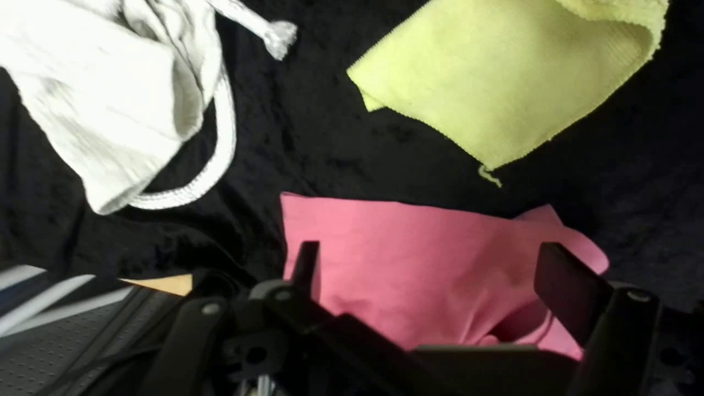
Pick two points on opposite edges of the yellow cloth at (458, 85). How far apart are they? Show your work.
Physical size ≈ 14.4 cm
Edge pixels: (356, 85), (620, 85)
Size in pixels = 620 - 356 = 264 px
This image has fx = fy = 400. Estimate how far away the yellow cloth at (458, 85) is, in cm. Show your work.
Distance from the camera = focal length · physical size / size in pixels = 400 · 14.4 / 264 = 21.8 cm
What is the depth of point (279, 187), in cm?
31.4
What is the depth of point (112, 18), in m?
0.253
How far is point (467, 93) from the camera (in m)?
0.242
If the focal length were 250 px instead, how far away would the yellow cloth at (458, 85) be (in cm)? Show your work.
Distance from the camera = focal length · physical size / size in pixels = 250 · 14.4 / 264 = 13.6 cm
